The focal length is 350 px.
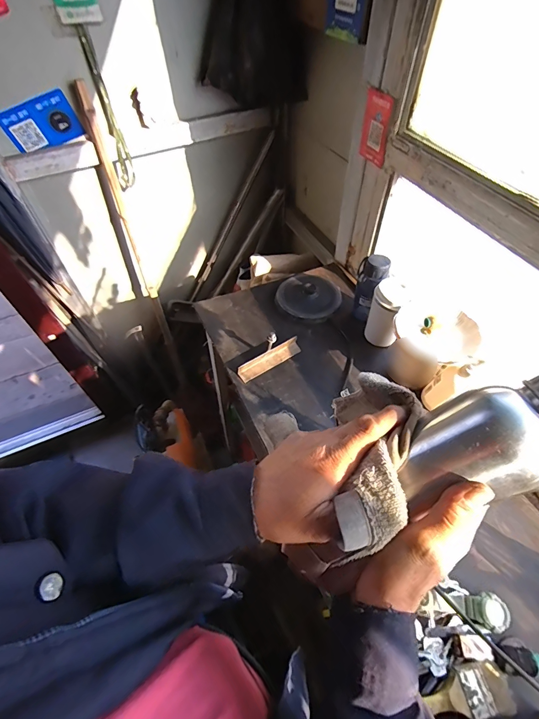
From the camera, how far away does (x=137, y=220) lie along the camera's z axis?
3.158 feet

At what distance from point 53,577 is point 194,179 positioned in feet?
3.083

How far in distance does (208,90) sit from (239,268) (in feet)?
1.465

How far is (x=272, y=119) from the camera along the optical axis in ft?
2.914

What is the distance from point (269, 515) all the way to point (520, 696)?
48.6 cm

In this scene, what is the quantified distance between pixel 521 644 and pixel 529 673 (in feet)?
0.099

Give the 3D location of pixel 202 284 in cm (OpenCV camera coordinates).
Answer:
(-22.5, -25.0, 117.2)

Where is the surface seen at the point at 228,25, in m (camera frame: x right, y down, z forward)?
(-0.082, -0.664, 0.698)

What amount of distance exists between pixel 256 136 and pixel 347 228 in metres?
0.371

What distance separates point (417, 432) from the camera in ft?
0.918

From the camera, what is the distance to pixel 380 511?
24.9cm

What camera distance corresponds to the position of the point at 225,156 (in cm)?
92.8

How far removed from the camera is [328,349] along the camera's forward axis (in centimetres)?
74.5

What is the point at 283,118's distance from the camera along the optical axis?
0.866 m

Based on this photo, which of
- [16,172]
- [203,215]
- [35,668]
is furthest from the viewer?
[203,215]

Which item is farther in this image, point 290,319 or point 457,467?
point 290,319

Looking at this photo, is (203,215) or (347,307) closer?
(347,307)

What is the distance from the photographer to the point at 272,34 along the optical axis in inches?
27.24

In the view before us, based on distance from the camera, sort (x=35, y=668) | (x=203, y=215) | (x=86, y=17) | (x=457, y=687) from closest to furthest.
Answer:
(x=35, y=668)
(x=457, y=687)
(x=86, y=17)
(x=203, y=215)

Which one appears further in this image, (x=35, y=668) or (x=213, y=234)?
(x=213, y=234)

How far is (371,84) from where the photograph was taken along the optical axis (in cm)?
58.2

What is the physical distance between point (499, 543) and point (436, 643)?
0.579 ft

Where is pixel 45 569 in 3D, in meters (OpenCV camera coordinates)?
(-0.166, 0.155, 0.260)
